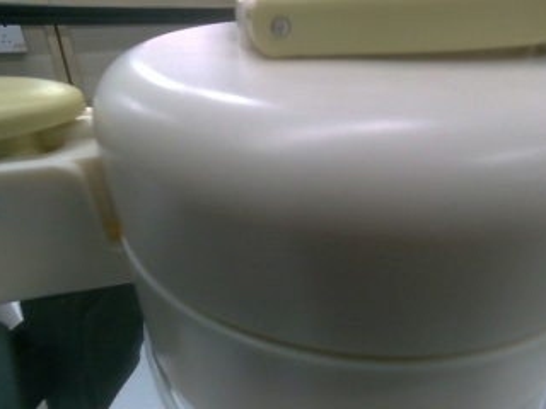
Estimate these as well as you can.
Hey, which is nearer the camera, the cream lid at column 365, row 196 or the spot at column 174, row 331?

The closer one is the cream lid at column 365, row 196.

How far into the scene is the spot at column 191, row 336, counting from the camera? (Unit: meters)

0.063m.

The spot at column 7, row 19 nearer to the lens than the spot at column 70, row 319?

No.

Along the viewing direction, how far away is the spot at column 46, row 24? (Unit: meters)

Around 1.100m.

